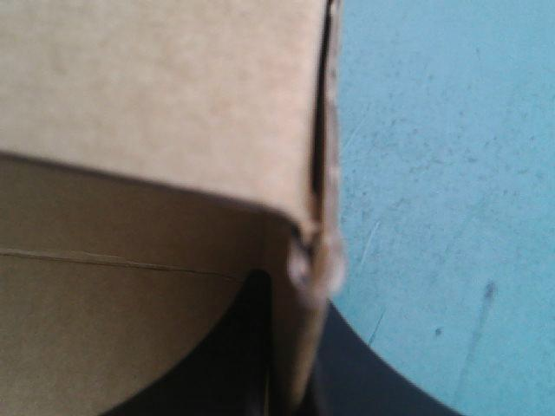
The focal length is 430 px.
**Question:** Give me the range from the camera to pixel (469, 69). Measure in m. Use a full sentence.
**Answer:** Relative to the camera, pixel (469, 69) sits at a depth of 0.261 m.

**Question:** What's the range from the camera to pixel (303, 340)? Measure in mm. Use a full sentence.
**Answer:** The distance from the camera to pixel (303, 340) is 83 mm.

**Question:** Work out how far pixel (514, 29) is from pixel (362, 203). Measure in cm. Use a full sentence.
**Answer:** The segment joining pixel (514, 29) and pixel (362, 203) has a length of 14.5 cm.

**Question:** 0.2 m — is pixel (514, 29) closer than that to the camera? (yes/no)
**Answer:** no

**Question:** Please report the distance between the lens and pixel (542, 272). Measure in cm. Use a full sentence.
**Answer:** The depth of pixel (542, 272) is 24.4 cm.

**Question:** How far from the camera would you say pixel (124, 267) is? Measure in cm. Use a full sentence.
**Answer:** Seen from the camera, pixel (124, 267) lies at a depth of 15.3 cm.

